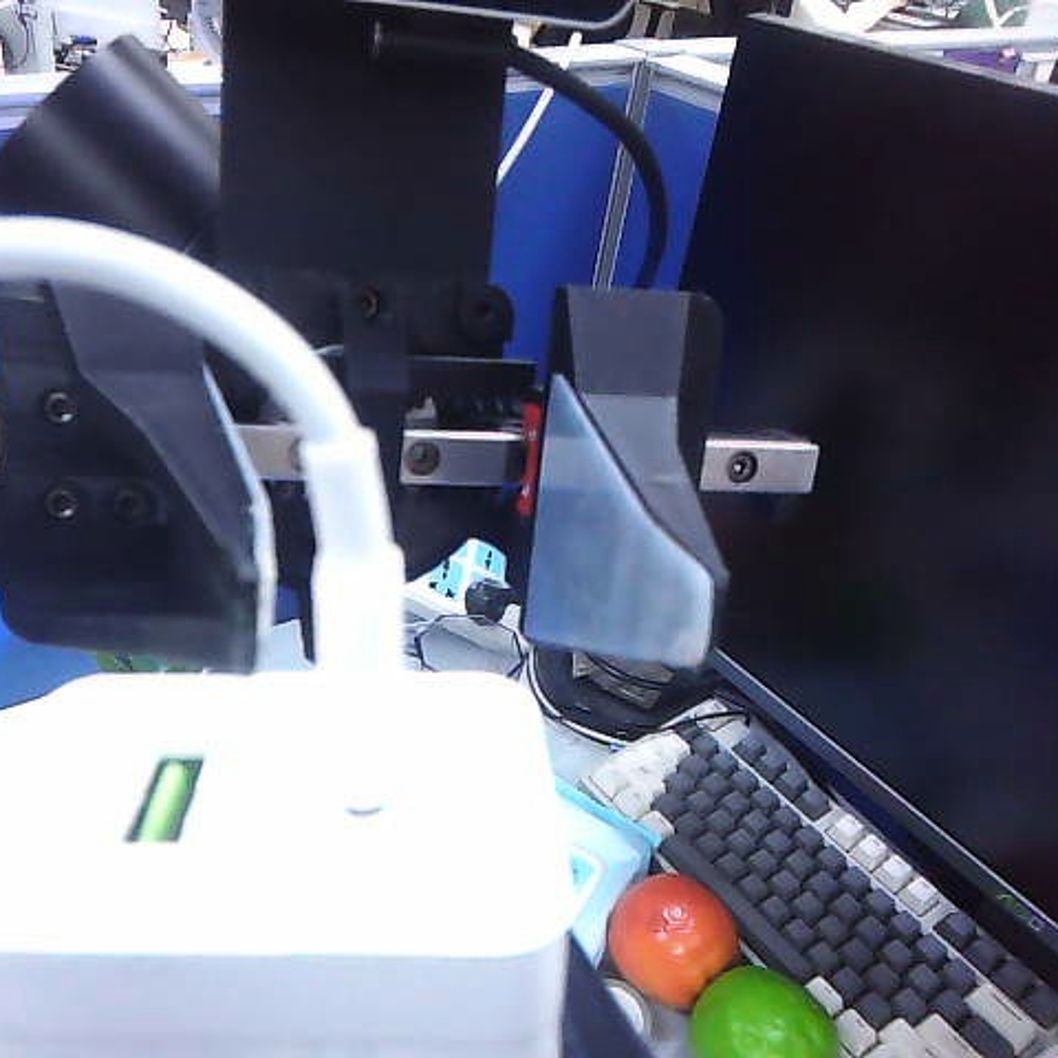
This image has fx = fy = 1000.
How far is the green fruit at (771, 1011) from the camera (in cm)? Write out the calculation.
Actual span ≈ 7.0 cm
Edge pixels: (695, 1011), (823, 1011)
Span in the image = 823 - 695 = 128 px
Distance from the camera = focal length · actual span / span in the image = 1000 · 7.0 / 128 = 54.7 cm
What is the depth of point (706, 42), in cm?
83.6
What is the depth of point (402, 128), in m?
0.18
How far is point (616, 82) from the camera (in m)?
0.78
